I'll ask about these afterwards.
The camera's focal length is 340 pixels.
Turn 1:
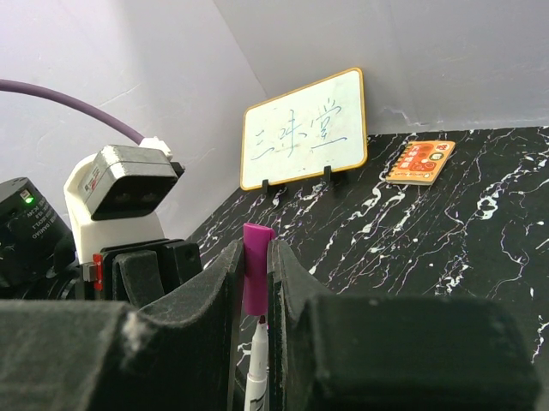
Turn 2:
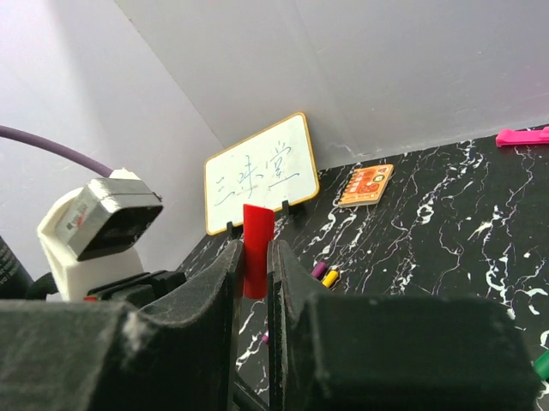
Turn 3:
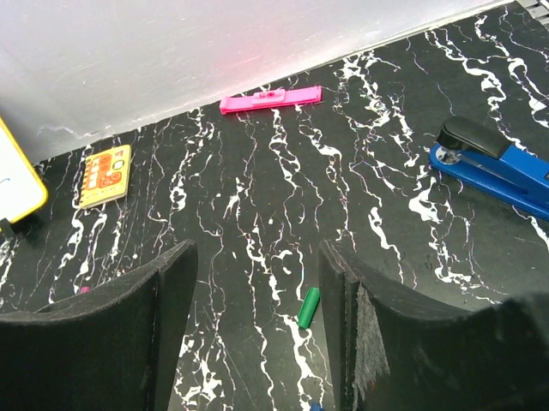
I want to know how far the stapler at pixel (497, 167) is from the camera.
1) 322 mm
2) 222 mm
1
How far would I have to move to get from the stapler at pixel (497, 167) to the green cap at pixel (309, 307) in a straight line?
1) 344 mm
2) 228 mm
2
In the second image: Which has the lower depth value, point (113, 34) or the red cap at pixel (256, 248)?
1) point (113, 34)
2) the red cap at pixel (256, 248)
2
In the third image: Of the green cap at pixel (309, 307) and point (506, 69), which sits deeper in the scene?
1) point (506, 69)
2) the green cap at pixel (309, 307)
1
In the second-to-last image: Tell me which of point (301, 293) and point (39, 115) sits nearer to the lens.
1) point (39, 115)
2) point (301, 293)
2
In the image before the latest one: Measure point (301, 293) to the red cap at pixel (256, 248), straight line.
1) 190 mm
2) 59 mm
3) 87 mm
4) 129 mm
2
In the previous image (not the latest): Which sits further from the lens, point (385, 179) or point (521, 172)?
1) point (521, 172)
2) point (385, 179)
2
